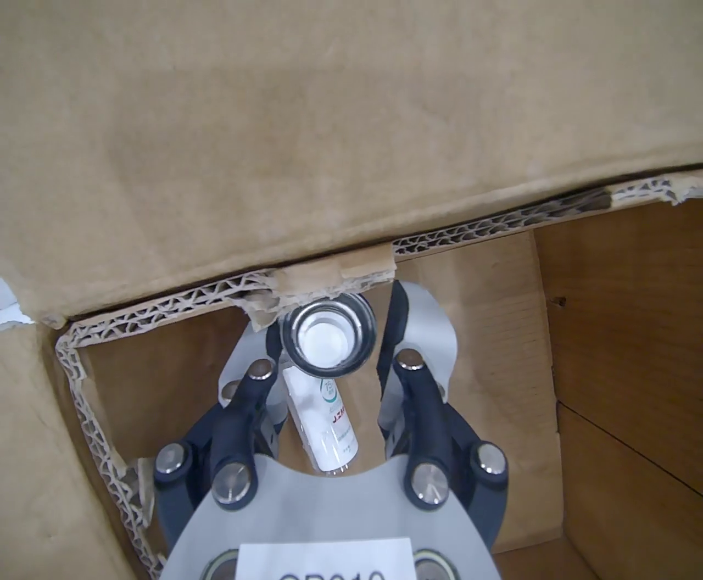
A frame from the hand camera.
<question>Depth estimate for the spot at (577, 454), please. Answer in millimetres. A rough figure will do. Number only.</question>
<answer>199</answer>
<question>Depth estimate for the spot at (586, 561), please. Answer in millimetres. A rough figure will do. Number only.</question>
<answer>190</answer>
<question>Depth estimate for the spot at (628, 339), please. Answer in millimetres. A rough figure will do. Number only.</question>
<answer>152</answer>
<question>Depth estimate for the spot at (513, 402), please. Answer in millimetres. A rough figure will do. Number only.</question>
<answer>213</answer>
